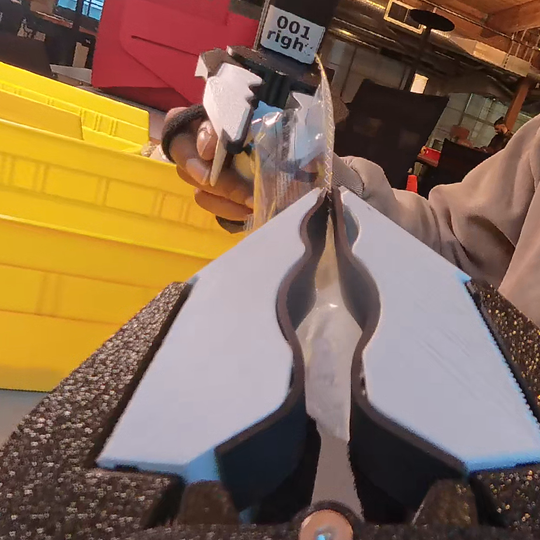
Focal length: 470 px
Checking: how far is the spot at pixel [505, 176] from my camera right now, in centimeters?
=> about 41 cm
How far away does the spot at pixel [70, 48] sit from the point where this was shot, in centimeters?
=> about 400 cm
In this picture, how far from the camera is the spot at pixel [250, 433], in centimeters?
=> about 7 cm
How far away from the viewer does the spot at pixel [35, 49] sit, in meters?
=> about 1.14 m
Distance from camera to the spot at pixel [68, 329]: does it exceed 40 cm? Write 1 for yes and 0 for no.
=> 0
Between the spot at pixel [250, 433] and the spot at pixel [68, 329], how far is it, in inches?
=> about 9 in
